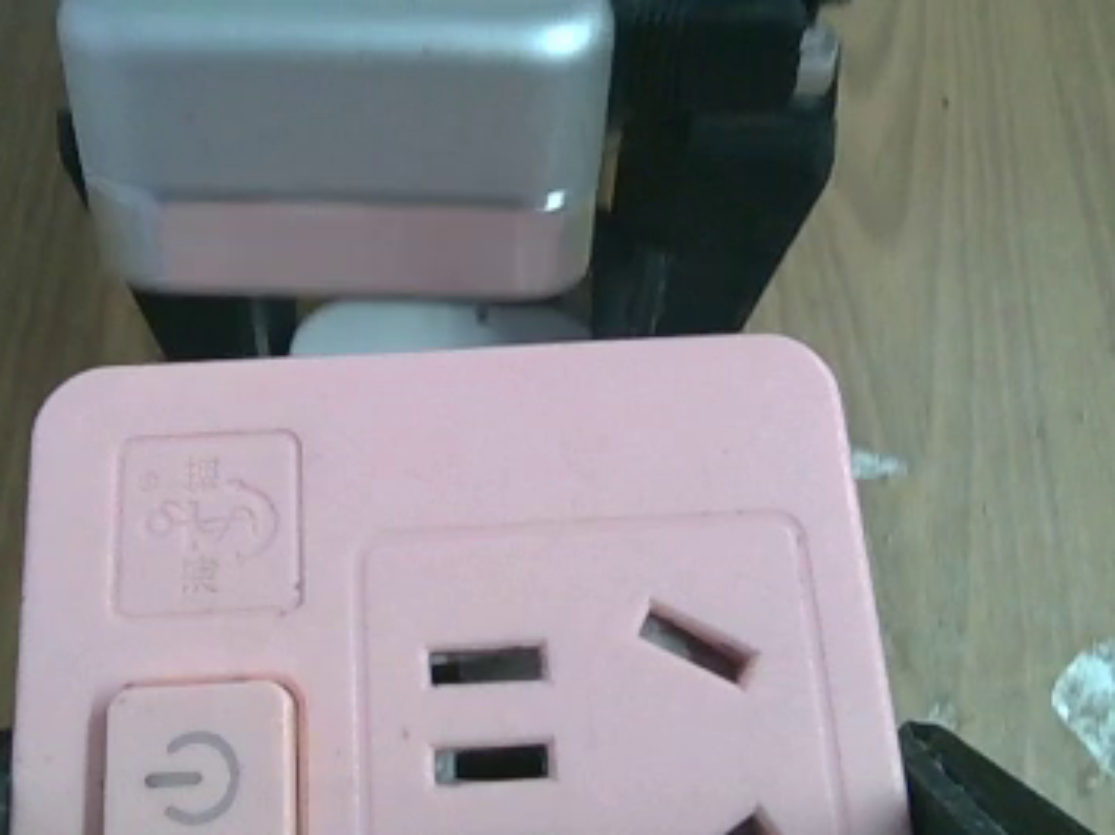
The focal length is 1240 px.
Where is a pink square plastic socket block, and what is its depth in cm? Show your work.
Position in the image: (455, 770)
Endpoints: (17, 723), (892, 723)
Apparent size = 892 − 17 = 875 px
True size ≈ 5.6 cm
Distance = focal length × true size / apparent size = 1240 × 5.6 / 875 = 7.9 cm
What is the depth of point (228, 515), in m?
0.084
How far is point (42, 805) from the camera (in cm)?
7.8
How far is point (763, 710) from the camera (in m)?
0.080
